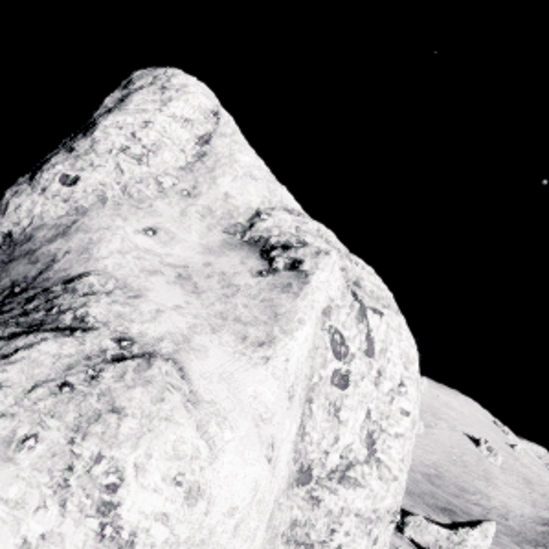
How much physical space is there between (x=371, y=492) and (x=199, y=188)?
1.40 metres

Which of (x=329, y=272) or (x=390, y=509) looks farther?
(x=390, y=509)

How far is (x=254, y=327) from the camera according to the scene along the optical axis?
187cm

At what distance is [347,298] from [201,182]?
2.88 feet

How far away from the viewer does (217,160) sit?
2.68 meters

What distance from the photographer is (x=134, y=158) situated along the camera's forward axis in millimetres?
2588

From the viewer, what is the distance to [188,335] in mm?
1753

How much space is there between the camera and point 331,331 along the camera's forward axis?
82.0 inches

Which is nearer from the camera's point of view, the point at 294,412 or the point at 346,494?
the point at 294,412

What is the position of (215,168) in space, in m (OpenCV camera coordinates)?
(-0.28, -0.48, 2.65)

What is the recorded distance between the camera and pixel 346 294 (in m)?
2.17

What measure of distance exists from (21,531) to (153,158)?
178 centimetres

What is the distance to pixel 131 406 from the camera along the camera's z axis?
139 cm

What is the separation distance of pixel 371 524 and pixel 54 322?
132 cm

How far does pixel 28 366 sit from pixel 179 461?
0.47m

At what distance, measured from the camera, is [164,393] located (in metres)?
1.47

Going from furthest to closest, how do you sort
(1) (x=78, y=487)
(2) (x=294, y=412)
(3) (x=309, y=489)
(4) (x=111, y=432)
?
(3) (x=309, y=489) > (2) (x=294, y=412) > (4) (x=111, y=432) > (1) (x=78, y=487)

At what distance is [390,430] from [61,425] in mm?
1267

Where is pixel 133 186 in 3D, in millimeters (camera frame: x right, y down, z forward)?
(-626, -385, 2509)

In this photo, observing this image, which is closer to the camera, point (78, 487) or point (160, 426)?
point (78, 487)

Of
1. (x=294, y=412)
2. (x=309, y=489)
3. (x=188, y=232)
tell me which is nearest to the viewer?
(x=294, y=412)

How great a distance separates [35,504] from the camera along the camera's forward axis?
3.94 ft

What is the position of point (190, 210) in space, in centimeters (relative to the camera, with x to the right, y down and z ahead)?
(-37, -27, 248)
